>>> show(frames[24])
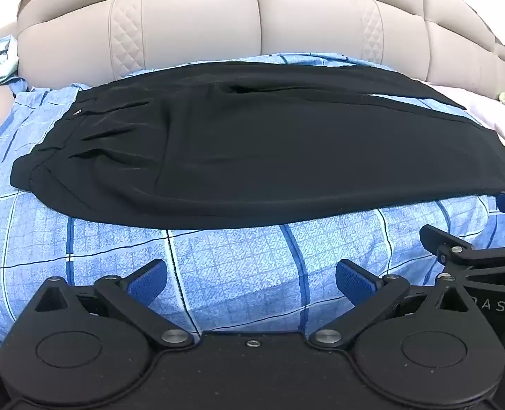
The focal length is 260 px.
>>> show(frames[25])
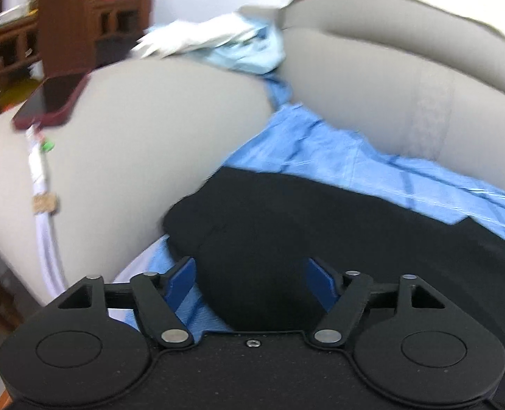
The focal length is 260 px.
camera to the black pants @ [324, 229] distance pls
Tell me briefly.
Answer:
About 0.267 meters from the camera.
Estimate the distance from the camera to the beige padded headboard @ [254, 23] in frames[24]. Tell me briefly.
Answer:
Looks like 0.567 meters.
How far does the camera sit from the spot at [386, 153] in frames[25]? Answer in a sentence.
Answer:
I'd say 0.478 meters.
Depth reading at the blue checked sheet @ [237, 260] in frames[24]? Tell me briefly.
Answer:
Estimated at 0.212 meters.
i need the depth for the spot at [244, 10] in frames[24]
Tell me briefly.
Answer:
Depth: 0.543 meters.
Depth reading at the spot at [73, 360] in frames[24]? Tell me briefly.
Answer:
Roughly 0.043 meters from the viewpoint.
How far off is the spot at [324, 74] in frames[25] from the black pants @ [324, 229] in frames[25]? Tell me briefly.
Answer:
approx 0.375 meters
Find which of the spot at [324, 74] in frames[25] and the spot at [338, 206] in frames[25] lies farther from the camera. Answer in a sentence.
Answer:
The spot at [324, 74] in frames[25] is the farther one.
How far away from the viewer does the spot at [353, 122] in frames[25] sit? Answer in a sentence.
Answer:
The depth is 0.485 meters.
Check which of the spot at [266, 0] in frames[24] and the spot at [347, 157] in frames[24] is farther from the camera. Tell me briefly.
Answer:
The spot at [266, 0] in frames[24], by depth.
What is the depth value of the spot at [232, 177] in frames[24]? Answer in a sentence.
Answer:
It's 0.275 meters away.
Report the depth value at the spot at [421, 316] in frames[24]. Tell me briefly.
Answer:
Looks like 0.061 meters.
